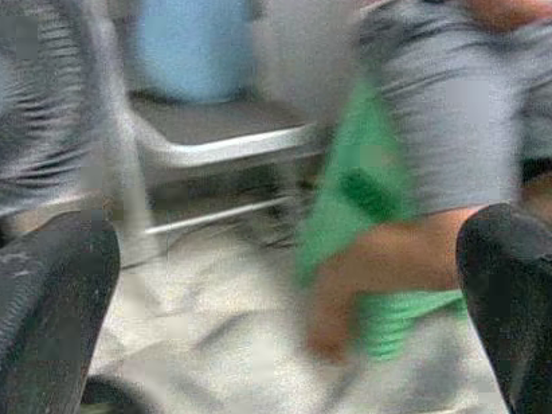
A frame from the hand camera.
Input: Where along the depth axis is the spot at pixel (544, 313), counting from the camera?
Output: About 3 in
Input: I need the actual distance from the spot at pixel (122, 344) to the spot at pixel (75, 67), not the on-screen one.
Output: About 27 in
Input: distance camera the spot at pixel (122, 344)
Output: About 43 in
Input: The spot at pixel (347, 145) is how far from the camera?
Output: About 44 in
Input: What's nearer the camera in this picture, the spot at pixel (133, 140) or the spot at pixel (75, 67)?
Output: The spot at pixel (75, 67)
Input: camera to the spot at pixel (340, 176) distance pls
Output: About 44 in
